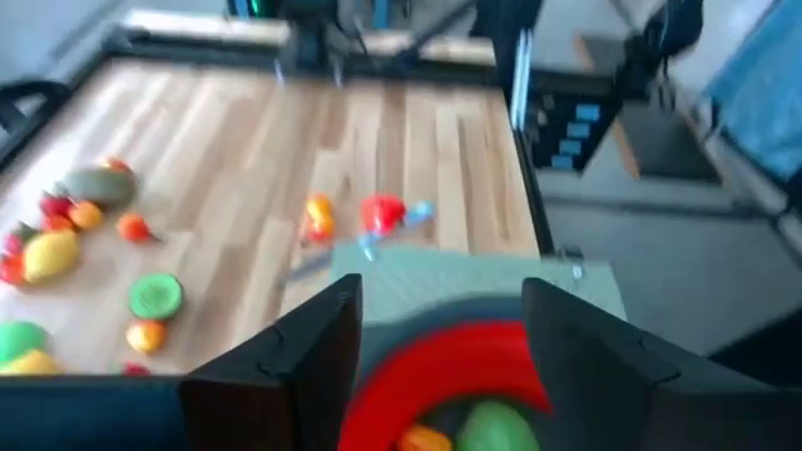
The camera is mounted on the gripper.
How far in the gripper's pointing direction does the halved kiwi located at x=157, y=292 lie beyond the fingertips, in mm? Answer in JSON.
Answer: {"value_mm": 276}
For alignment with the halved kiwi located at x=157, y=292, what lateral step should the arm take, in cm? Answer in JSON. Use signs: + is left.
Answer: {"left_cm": 26.9}
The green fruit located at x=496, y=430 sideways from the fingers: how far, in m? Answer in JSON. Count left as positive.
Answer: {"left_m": -0.042}
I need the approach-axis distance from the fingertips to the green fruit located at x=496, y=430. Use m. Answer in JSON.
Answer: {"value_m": 0.077}
